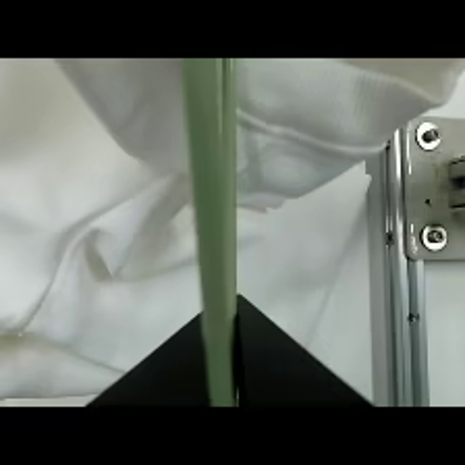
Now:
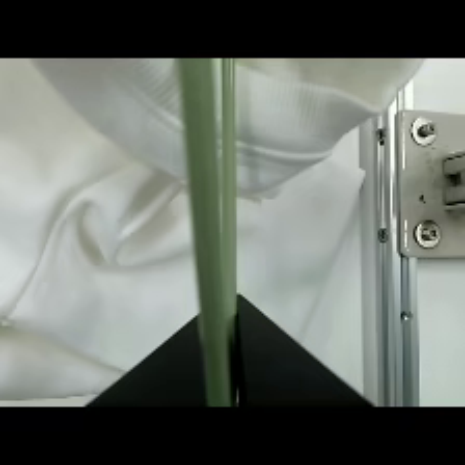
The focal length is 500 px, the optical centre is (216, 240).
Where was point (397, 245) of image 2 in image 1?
[403, 249]
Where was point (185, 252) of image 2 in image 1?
[189, 261]
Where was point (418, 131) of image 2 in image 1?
[422, 136]
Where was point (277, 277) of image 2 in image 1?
[283, 282]
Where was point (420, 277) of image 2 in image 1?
[428, 279]
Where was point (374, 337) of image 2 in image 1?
[383, 339]
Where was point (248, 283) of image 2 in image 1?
[251, 289]
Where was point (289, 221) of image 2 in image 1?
[294, 228]
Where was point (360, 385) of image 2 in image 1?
[369, 386]
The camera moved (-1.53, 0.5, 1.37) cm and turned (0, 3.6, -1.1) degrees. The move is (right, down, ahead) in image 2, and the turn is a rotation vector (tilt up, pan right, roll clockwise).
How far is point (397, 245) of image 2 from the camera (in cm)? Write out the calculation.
Same point in image 1: (403, 249)
Lens distortion: small
Corrected for the turn = (403, 249) rotated by (0, -3.6, 1.1) degrees = (368, 252)
Shift in x = 368 − 397 = -29 px
Pixels from centre = 368 − 216 = 152 px
Depth = (focal length × move right − pixels from centre × move ahead) ÷ shift = (500 × (-1.53) − 152 × 1.37) ÷ (-29) = (-765 − 208.24) ÷ (-29) = -973.24 ÷ (-29) = 33.6 cm
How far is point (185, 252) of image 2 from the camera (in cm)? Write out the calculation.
Same point in image 1: (189, 261)
Lens distortion: small
Corrected for the turn = (189, 261) rotated by (0, -3.6, 1.1) degrees = (157, 260)
Shift in x = 157 − 185 = -28 px
Pixels from centre = 157 − 216 = -59 px
Depth = (focal length × move right − pixels from centre × move ahead) ÷ shift = (500 × (-1.53) − (-59) × 1.37) ÷ (-28) = (-765 − (-80.83)) ÷ (-28) = -684.17 ÷ (-28) = 24.4 cm
